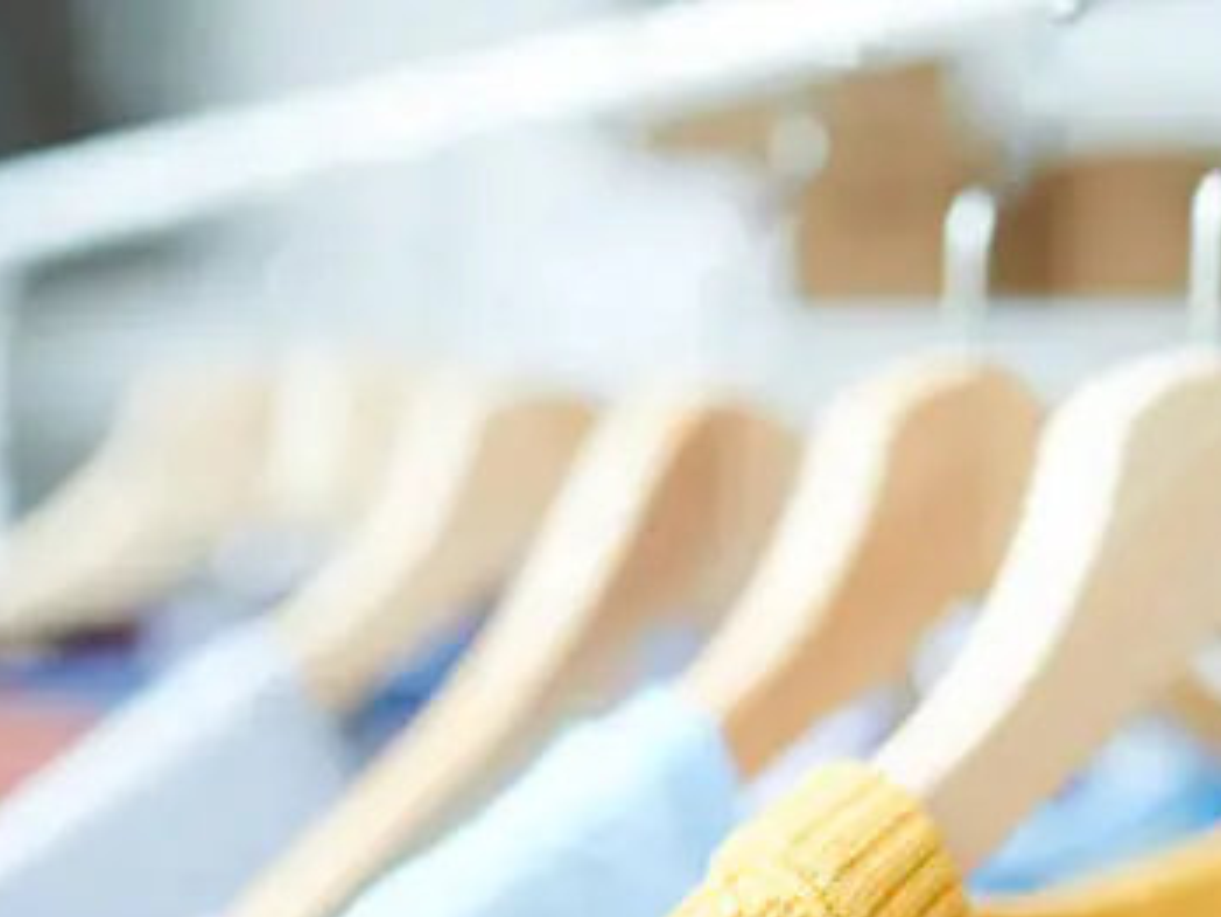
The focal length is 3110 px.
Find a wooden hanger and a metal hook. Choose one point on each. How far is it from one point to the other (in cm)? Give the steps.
Wooden hanger: at (893, 530), depth ≈ 76.1 cm
Metal hook: at (967, 257), depth ≈ 83.1 cm
Difference in the image plane ≈ 8.1 cm
Depth difference = 83.1 − 76.1 = 7.0 cm
Straight-line distance = √(difference in the image plane² + depth difference²) = √(8.1² + 7.0²) = 10.7 cm
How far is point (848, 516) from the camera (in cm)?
75.4
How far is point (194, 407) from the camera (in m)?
1.244
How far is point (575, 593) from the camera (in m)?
0.848
